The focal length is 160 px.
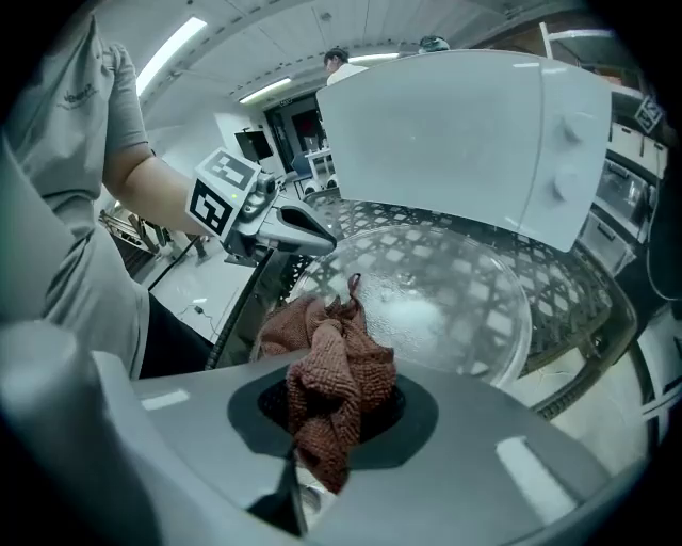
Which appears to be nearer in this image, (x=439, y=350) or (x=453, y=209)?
(x=439, y=350)

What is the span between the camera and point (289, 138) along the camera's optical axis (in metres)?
4.676

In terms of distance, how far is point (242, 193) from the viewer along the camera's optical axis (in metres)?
0.147

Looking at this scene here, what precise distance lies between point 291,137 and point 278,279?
672.5 centimetres

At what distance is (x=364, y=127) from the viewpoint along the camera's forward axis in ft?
0.725

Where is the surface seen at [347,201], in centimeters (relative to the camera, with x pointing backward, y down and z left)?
(-43.5, -19.9, -2.5)

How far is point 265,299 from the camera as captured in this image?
0.226m

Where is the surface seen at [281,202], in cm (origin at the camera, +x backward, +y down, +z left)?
(-21.5, -10.0, 8.3)

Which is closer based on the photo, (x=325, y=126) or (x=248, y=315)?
(x=248, y=315)

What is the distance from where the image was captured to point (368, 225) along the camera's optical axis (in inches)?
12.56

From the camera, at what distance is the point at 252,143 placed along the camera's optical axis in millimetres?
2822

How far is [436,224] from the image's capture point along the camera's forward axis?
0.885 feet

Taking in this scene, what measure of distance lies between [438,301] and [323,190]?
515mm

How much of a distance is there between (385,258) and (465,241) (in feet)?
0.447

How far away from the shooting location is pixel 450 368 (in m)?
0.116

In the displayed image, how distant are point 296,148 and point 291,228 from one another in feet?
21.978

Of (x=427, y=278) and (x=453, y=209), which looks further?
(x=453, y=209)
